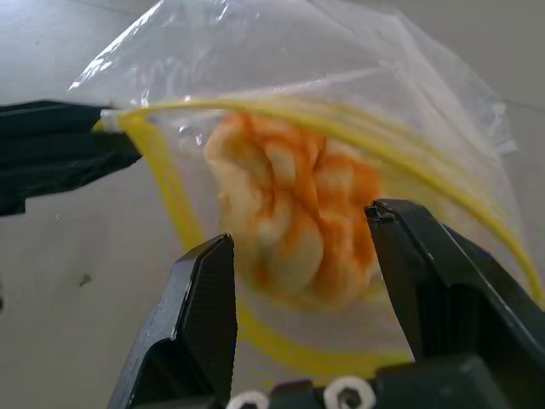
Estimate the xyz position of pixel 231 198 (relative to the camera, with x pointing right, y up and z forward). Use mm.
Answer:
(-12, 2, 106)

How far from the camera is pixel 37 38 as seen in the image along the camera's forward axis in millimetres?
314

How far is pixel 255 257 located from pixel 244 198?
1.8cm

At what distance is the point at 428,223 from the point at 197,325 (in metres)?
0.054

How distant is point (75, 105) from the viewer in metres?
0.118

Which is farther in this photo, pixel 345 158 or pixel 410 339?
pixel 345 158

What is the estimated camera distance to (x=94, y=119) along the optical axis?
0.392ft

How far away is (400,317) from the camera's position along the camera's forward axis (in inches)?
3.04

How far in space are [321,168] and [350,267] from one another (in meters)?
0.032

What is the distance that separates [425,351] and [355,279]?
0.038 meters

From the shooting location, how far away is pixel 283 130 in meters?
0.107

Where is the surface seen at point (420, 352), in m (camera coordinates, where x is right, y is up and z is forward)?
(0.031, -0.031, 0.068)

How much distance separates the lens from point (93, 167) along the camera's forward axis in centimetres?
12.4

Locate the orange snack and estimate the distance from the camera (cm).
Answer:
[289, 213], 10.0 cm

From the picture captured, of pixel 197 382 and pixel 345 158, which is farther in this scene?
pixel 345 158

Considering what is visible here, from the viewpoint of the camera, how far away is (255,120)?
0.109 meters

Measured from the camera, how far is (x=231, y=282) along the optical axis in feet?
0.303

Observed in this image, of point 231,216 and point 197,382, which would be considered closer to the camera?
point 197,382
